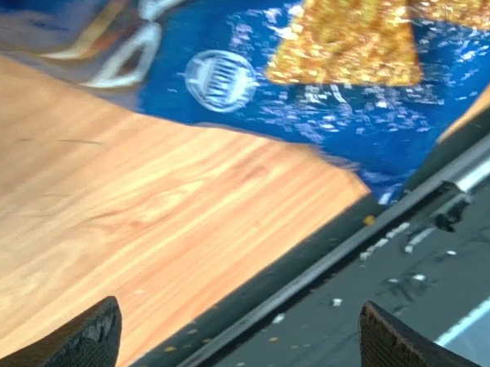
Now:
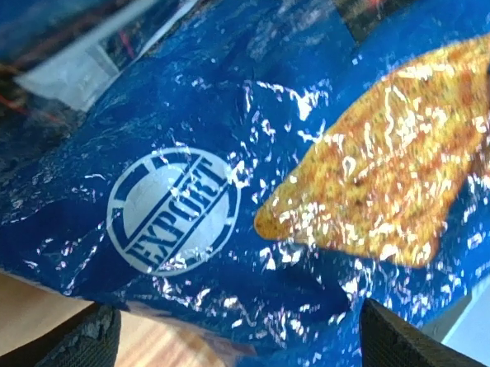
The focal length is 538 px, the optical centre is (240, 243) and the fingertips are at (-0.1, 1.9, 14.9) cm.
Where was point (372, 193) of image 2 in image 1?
[344, 46]
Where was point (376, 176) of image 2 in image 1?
[343, 36]
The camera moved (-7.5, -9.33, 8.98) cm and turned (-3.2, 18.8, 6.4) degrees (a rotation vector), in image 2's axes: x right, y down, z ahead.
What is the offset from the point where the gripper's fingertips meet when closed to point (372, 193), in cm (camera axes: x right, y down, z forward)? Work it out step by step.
In image 1: (344, 46)
Lens distortion: small
With the camera's turn undone = (344, 46) rotated by (3.2, -18.8, -6.4) degrees = (141, 11)
Parallax in x = 141 - 372 = -231 px
Pixels from centre = 141 - 240 = -99 px
Depth = (focal length * move right - pixels from centre * move ahead) / parallax = (538 * (-7.5) - (-99) * 8.98) / (-231) = (-4035 - (-889.02)) / (-231) = -3145.98 / (-231) = 13.6 cm
Right of the camera = (x - centre x) * depth / focal length = (372 - 240) * 13.6 / 538 = 3.3 cm
Down from the camera = (y - centre y) * depth / focal length = (193 - 243) * 13.6 / 538 = -1.3 cm
From the fingertips = (right, down, depth) - fingertips = (3.3, -1.3, 13.6) - (-0.1, 1.9, 14.9) = (3.4, -3.2, -1.3) cm
Between the fingers? no
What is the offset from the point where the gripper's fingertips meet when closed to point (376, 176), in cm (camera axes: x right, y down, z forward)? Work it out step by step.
In image 1: (343, 36)
Lens distortion: small
With the camera's turn undone = (343, 36) rotated by (3.2, -18.8, -6.4) degrees = (139, 0)
Parallax in x = 139 - 376 = -237 px
Pixels from centre = 139 - 240 = -101 px
Depth = (focal length * move right - pixels from centre * move ahead) / parallax = (538 * (-7.5) - (-101) * 8.98) / (-237) = (-4035 - (-906.98)) / (-237) = -3128.02 / (-237) = 13.2 cm
Right of the camera = (x - centre x) * depth / focal length = (376 - 240) * 13.2 / 538 = 3.3 cm
Down from the camera = (y - centre y) * depth / focal length = (176 - 243) * 13.2 / 538 = -1.6 cm
From the fingertips = (right, down, depth) - fingertips = (3.3, -1.6, 13.2) - (-0.1, 1.9, 14.9) = (3.4, -3.5, -1.7) cm
Between the fingers? no
